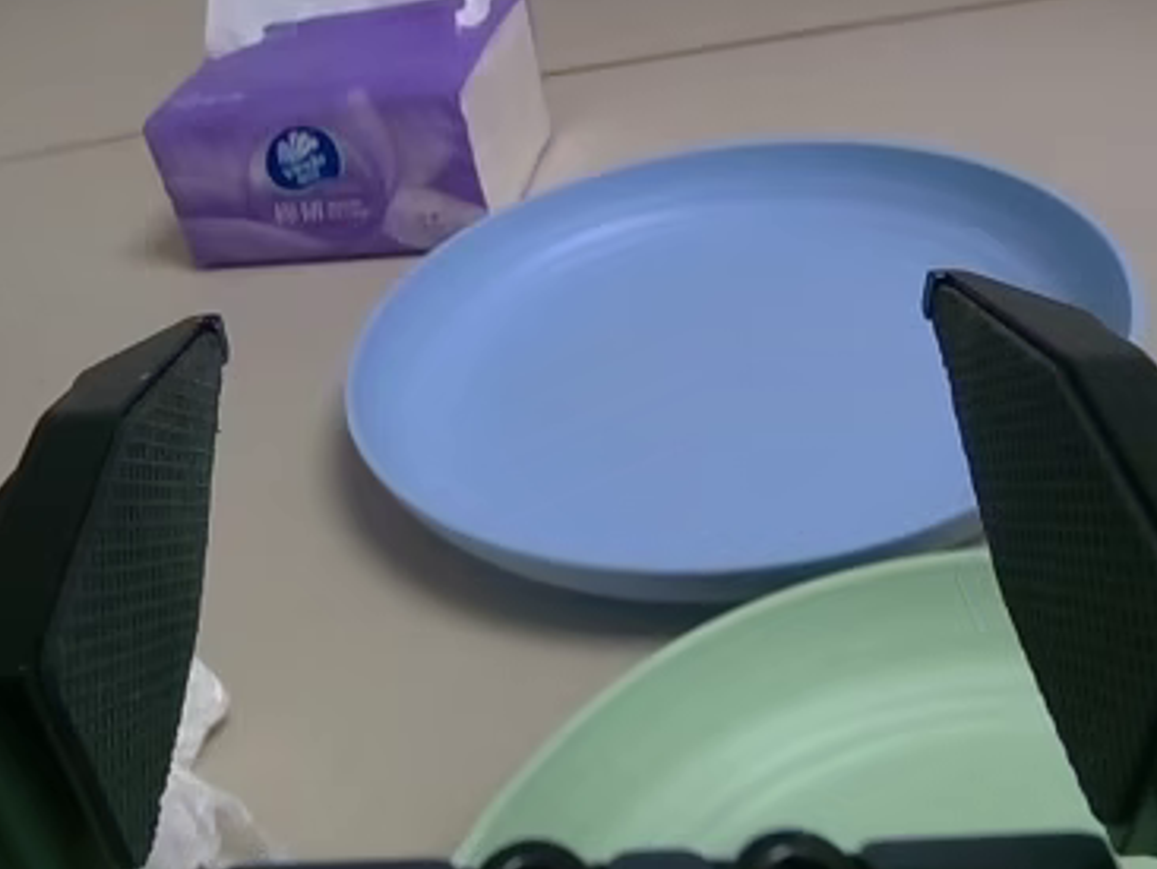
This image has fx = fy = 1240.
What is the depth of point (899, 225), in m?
0.352
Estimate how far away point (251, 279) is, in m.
0.442
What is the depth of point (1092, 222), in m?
0.308
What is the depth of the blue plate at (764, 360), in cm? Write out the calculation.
Physical size: about 18.5 cm
Endpoints: (371, 469), (1124, 262)
Size in pixels = sqrt((1124 - 371)^2 + (469 - 262)^2) = 781 px
Depth = focal length * physical size / size in pixels = 1240 * 18.5 / 781 = 29.4 cm
